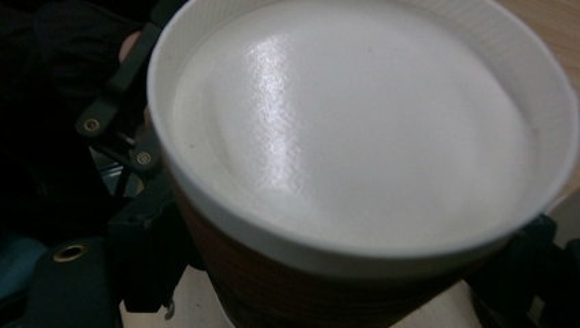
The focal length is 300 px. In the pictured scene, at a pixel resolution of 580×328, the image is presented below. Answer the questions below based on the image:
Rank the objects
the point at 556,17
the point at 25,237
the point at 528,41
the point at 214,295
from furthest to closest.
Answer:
the point at 556,17 > the point at 25,237 > the point at 214,295 > the point at 528,41

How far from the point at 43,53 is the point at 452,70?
29.7 centimetres

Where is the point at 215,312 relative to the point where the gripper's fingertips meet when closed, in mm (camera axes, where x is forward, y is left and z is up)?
(96, 61, -98)

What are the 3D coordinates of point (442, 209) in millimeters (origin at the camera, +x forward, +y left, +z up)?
(68, -35, -11)

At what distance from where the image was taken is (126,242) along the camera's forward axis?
0.212 ft

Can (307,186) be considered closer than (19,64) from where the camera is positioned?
Yes

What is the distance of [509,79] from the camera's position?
8.2 cm

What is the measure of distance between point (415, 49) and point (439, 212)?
4.9cm

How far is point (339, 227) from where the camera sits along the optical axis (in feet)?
0.210

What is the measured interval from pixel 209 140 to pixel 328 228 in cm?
3.5

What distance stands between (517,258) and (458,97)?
0.042 metres

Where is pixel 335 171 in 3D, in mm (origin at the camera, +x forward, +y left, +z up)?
(70, -11, -2)

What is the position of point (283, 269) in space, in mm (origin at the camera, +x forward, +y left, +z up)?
(53, 1, -19)

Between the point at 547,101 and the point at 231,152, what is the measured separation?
0.267 ft

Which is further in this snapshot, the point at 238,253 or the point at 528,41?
the point at 528,41

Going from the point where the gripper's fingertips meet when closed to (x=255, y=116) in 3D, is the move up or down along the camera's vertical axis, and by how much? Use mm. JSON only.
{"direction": "up", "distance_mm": 18}

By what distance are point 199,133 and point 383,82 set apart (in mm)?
51

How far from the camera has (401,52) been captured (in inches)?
3.39

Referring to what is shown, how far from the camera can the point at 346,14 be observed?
0.092 metres

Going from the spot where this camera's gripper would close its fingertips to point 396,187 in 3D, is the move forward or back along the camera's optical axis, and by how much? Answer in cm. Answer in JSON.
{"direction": "back", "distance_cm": 4.3}

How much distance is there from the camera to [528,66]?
0.080 meters

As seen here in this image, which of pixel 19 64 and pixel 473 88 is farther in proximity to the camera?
pixel 19 64

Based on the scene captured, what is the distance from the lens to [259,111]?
7.5cm

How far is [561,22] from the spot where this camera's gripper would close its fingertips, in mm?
442

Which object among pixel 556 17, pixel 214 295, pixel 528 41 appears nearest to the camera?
pixel 528 41

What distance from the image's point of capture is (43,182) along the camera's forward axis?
0.349 metres

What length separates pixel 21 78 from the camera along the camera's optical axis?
9.92 inches
